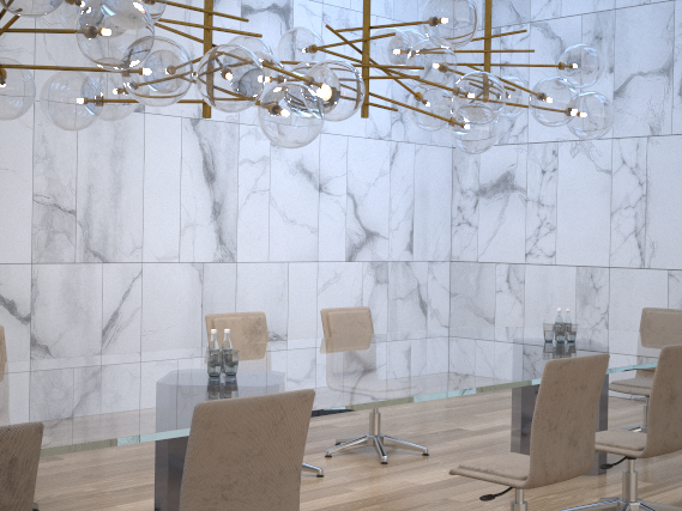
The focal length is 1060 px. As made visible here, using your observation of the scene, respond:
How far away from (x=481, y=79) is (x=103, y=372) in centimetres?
239

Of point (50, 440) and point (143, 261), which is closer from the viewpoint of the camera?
point (50, 440)

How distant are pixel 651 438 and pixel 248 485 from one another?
2.62 meters

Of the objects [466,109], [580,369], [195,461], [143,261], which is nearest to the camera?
[195,461]

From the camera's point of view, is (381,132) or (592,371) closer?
(592,371)

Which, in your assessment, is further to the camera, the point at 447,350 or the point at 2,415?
the point at 447,350

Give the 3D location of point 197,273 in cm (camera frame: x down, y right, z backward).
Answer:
(16, -125, -929)

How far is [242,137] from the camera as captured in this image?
31.5ft

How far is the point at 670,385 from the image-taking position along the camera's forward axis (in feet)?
17.5

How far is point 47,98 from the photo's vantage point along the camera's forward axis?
4.83 metres

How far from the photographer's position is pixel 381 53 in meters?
6.10

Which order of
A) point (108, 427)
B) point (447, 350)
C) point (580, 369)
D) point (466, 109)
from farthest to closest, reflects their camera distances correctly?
point (447, 350) > point (466, 109) > point (580, 369) > point (108, 427)

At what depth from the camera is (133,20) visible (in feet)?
12.4

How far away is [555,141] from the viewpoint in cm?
1072

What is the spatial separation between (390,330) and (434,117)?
5.21 metres

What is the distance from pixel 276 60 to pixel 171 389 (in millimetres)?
1790

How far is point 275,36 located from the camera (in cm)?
984

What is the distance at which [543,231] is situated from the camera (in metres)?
10.8

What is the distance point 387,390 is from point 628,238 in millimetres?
6080

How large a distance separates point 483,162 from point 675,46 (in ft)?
7.96

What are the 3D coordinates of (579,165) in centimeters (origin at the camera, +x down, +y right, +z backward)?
(-89, 237, -1050)

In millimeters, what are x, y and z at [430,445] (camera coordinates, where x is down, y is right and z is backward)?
(1377, 650, -7678)

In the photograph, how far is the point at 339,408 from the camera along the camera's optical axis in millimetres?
4168
